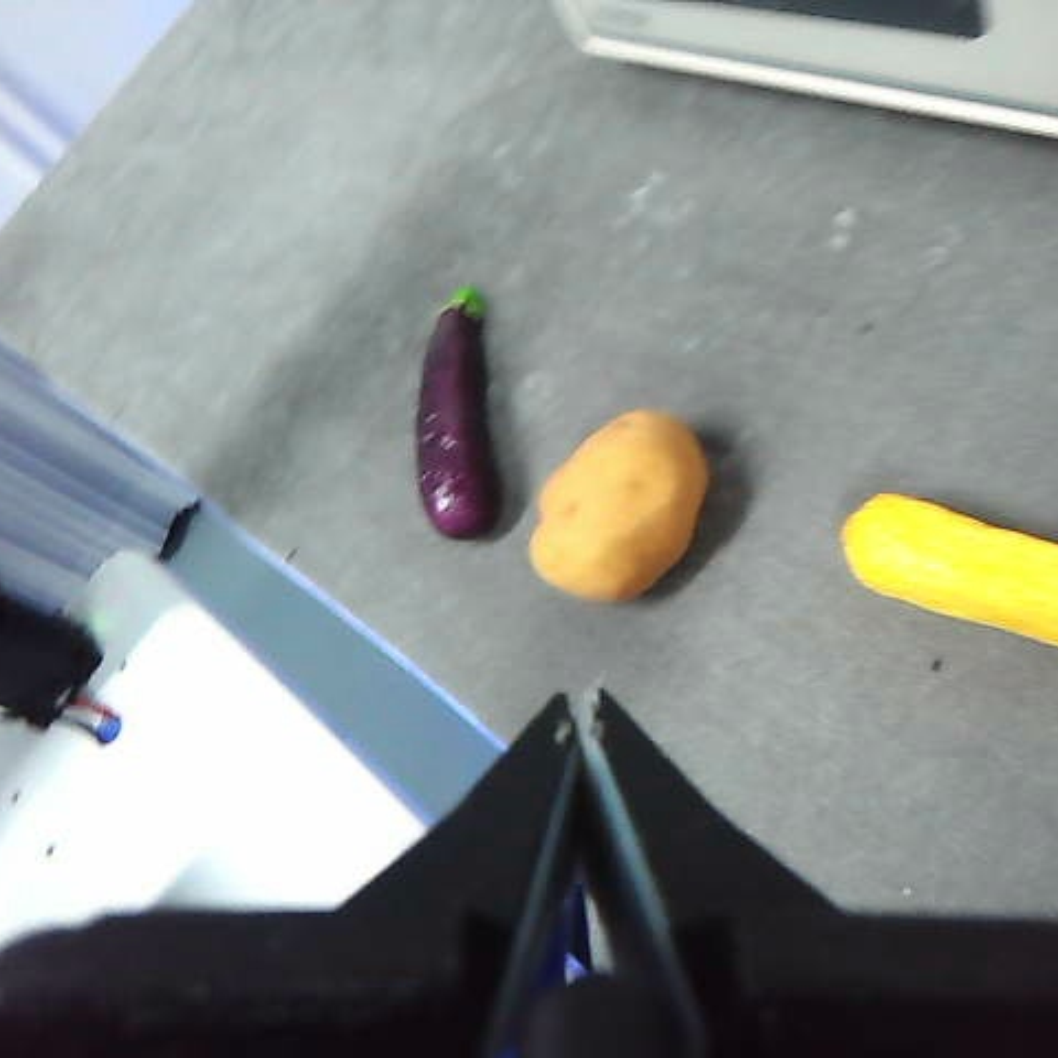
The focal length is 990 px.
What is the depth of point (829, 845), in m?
0.370
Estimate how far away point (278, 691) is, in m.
0.511
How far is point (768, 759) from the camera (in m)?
0.393
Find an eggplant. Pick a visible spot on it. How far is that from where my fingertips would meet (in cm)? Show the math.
Where the fingertips would meet: pixel (581, 717), depth ~ 13.4 cm
Eggplant: pixel (459, 483), depth ~ 48.0 cm
Forward = object depth - fingertip depth = 48.0 - 13.4 = 34.6 cm
Right of the fingertips ~ -5.9 cm
Down from the fingertips ~ -4.6 cm
Straight-line distance = sqrt(forward**2 + right**2 + down**2) = sqrt(34.6**2 + (-5.9)**2 + (-4.6)**2) = 35.4 cm
